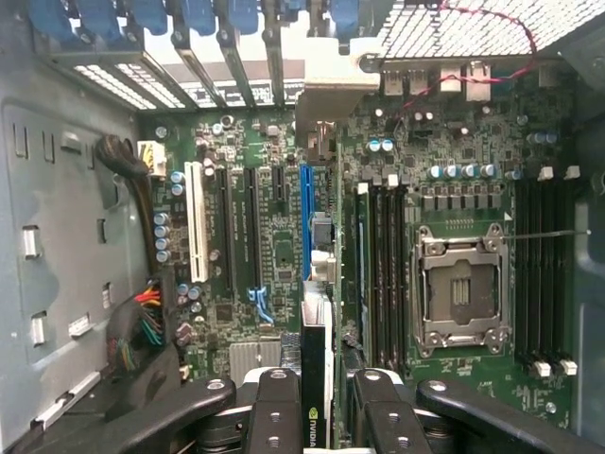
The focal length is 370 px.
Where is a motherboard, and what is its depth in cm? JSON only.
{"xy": [441, 198], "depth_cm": 27.4}
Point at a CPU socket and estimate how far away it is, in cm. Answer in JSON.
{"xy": [460, 309], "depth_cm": 28.5}
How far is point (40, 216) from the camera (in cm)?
16.5
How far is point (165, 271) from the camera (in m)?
0.269
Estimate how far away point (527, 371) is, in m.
0.277
